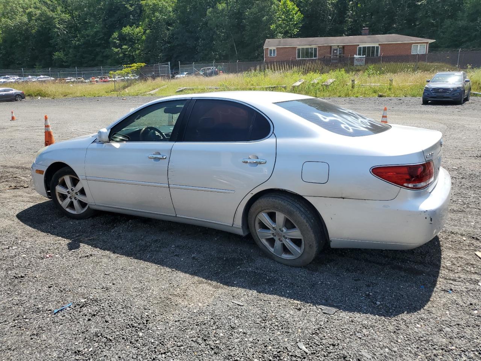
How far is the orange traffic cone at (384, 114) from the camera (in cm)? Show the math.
Opposite edges: (384, 106), (384, 123)
Actual span: about 40.7 cm
Apparent span = 123 - 106 = 17 px
Focal length: about 390 px
Distance = focal length * actual span / apparent span = 390 * 40.7 / 17 = 933.7 cm
